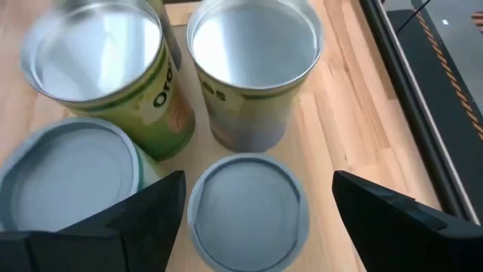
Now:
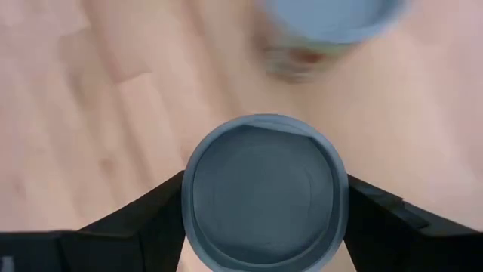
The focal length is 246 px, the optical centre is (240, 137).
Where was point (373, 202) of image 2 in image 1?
on the gripper
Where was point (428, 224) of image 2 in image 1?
on the gripper
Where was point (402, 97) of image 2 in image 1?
out of view
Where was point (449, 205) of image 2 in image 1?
out of view
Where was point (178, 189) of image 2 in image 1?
on the gripper
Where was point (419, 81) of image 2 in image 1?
out of view
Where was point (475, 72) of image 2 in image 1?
out of view
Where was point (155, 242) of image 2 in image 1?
on the gripper
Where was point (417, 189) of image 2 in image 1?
out of view
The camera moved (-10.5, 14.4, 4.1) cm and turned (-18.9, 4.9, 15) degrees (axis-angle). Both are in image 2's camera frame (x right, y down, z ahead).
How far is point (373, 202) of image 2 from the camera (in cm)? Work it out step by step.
Match in image 1: it moves with the camera, so can't triangulate
Depth by eye ~ 7.4 cm
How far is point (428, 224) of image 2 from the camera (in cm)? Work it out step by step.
Match in image 1: it moves with the camera, so can't triangulate
Depth by eye ~ 6.1 cm
